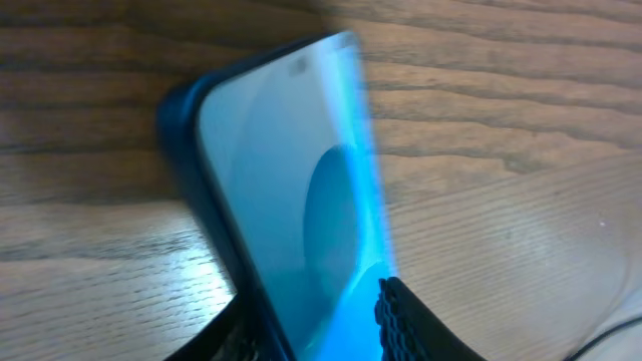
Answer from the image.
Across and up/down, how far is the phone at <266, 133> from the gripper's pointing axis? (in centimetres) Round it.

2 cm to the left / 4 cm up

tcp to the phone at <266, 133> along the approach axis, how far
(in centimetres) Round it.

2 cm

